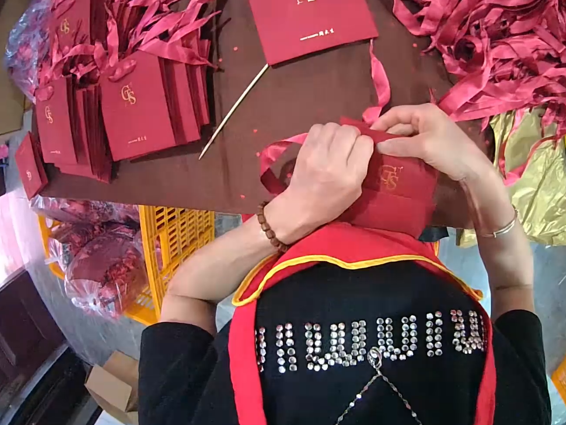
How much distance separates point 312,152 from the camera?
0.242 m

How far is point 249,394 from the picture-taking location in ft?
0.468

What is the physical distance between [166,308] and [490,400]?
1.107 feet

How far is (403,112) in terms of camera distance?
24.1cm

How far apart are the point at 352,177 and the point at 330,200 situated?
0.102ft

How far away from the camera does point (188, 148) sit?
360 mm

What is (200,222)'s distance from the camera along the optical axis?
3.014 feet

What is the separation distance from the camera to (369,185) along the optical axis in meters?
0.307

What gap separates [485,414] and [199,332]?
269mm

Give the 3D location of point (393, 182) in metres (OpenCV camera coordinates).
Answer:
(0.126, -0.036, 0.292)

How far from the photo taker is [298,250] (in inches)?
8.46

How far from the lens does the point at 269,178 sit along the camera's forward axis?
324 millimetres

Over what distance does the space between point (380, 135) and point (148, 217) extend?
55.7 centimetres

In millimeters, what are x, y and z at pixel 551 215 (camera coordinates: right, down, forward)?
(435, -4, 274)

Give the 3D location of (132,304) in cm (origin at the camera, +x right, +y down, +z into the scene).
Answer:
(-50.4, 28.4, 74.0)

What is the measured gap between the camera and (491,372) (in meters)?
0.124
